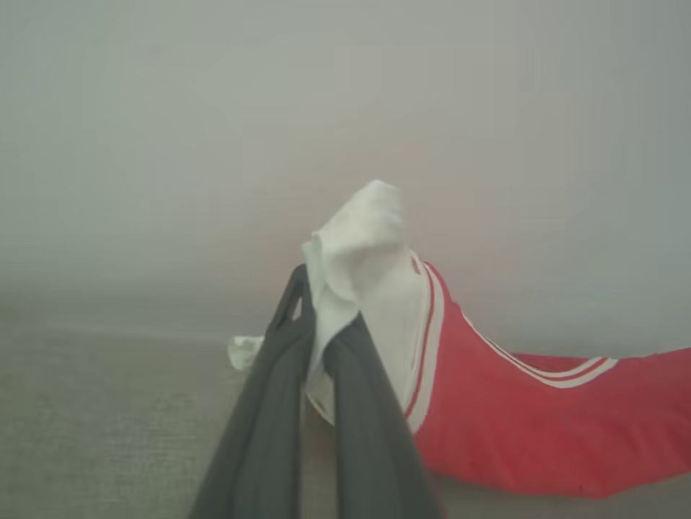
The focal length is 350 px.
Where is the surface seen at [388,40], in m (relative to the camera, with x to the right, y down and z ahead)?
(0.035, -0.182, 0.285)

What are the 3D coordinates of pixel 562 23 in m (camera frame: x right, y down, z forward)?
(0.188, -0.204, 0.295)

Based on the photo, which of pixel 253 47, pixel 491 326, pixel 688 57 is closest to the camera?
pixel 253 47

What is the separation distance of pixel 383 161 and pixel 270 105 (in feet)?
0.385

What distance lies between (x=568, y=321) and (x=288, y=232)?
42.6cm

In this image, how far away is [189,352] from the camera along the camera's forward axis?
0.834 feet

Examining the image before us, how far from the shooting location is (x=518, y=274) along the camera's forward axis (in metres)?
0.451

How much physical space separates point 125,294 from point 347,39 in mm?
352

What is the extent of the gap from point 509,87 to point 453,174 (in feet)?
0.298

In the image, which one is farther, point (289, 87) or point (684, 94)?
point (684, 94)

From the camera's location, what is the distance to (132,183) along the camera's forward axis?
32.0cm

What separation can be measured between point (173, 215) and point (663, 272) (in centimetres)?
63.3

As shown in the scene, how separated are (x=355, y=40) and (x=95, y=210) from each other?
0.950 ft

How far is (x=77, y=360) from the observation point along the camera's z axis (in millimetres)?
221

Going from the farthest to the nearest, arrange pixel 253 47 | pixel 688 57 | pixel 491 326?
pixel 491 326 → pixel 688 57 → pixel 253 47

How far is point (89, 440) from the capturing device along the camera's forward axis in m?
0.182

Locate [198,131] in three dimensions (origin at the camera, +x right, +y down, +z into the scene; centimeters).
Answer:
(-13.1, -11.4, 30.3)

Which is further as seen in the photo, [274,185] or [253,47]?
[274,185]

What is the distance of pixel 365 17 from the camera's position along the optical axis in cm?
27.3

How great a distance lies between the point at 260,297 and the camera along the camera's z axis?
0.416 meters

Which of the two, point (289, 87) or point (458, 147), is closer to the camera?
point (289, 87)

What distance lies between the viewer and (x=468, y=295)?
46.0cm

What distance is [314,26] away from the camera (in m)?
0.271
